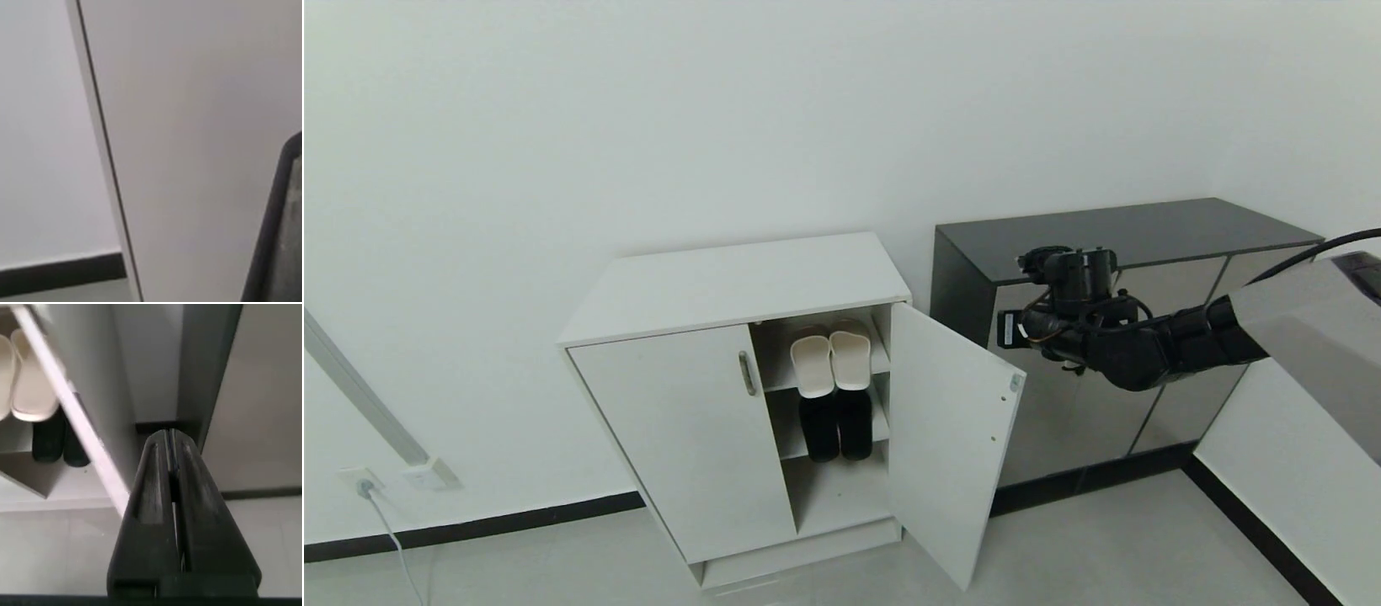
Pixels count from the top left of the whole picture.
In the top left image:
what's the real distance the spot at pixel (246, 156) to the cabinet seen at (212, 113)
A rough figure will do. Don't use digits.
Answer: sixty-nine millimetres
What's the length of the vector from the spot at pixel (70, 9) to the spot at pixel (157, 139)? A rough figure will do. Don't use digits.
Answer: one hundred forty-seven millimetres
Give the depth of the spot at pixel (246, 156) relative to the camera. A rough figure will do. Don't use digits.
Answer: five hundred seventy-one millimetres
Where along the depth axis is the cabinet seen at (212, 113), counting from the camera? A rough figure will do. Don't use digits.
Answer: five hundred thirty-two millimetres
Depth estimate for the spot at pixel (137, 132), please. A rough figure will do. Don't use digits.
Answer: five hundred thirty-six millimetres
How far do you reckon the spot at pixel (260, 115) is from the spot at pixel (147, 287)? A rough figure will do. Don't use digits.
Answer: two hundred sixty-eight millimetres
